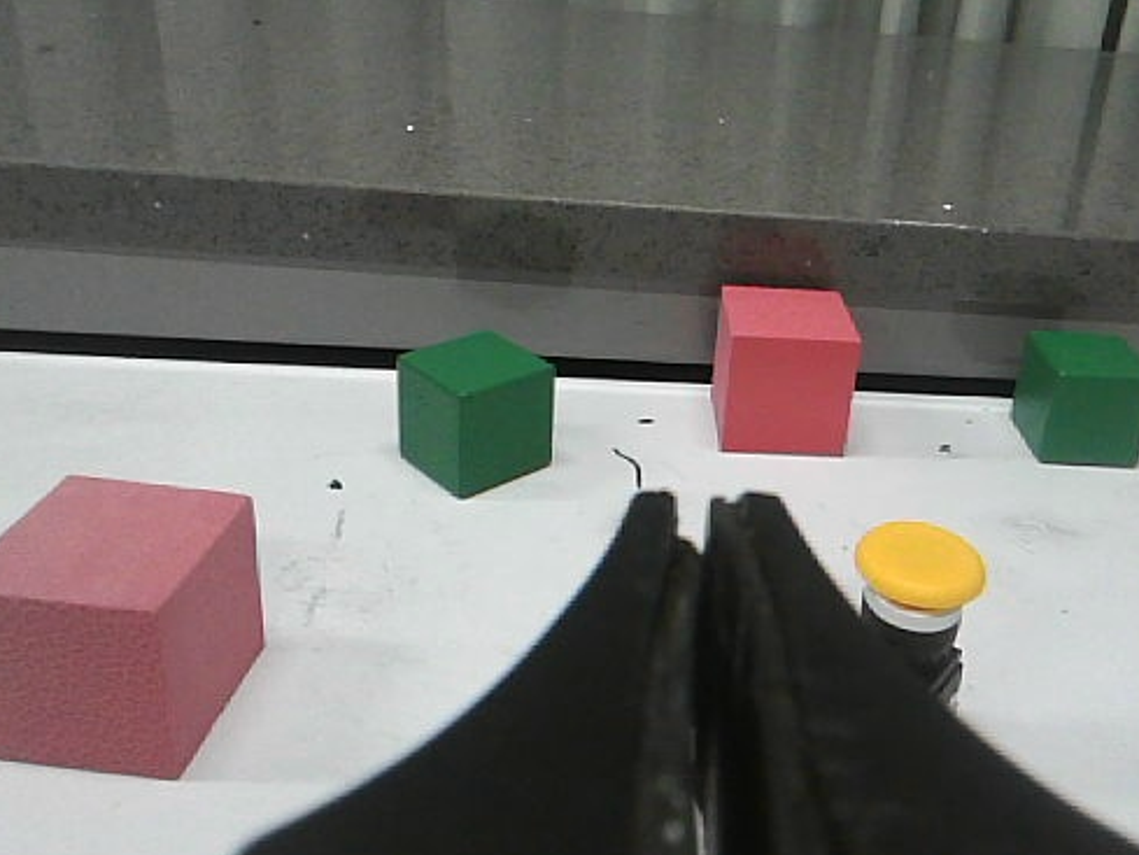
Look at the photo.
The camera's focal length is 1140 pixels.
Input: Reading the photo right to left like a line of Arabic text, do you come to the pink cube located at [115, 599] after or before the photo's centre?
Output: after
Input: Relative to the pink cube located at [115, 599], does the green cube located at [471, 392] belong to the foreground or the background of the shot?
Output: the background
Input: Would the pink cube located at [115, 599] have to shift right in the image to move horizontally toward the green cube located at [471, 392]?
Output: yes
